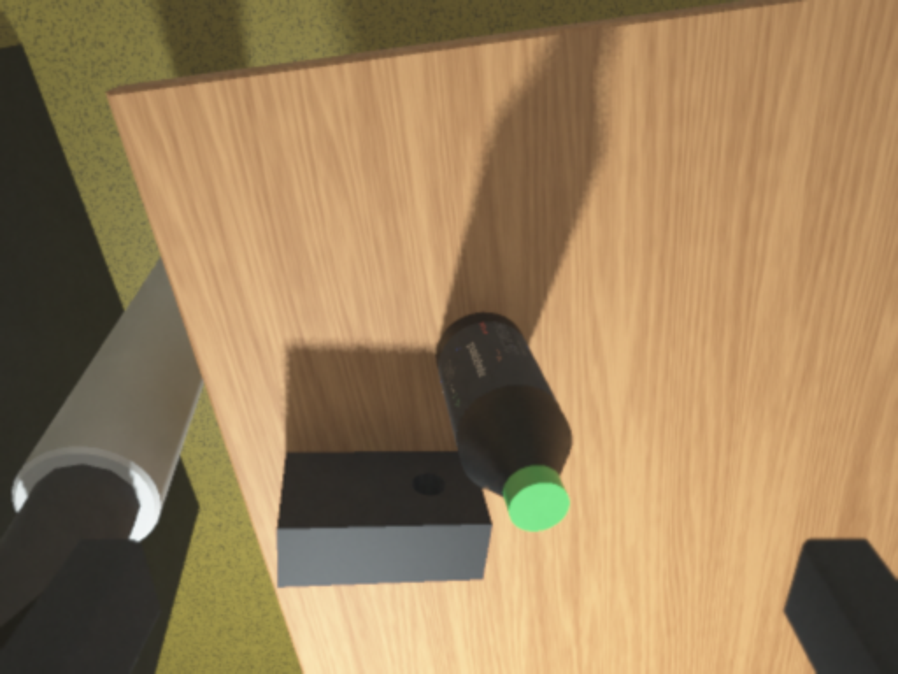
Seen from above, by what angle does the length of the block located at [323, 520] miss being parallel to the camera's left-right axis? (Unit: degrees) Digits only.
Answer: 6
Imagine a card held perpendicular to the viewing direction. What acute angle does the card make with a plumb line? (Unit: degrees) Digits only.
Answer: 61
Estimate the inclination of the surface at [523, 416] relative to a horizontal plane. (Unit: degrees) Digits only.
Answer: 59
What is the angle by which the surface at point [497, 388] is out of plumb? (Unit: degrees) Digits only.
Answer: 0
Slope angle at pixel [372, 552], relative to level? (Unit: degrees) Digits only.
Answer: 0
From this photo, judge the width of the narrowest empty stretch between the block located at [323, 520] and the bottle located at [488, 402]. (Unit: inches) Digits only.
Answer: 2.0
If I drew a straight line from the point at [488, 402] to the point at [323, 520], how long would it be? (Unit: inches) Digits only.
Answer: 5.5
